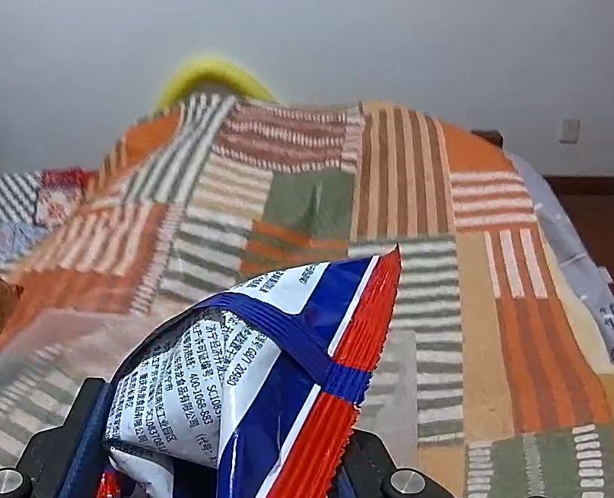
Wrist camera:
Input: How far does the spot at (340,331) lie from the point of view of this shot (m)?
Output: About 0.102 m from the camera.
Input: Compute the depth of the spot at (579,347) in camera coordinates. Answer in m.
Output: 0.336 m from the camera.
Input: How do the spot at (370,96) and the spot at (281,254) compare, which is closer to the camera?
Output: Pretty sure it's the spot at (281,254).
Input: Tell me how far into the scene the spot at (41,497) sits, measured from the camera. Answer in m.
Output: Looks like 0.063 m.
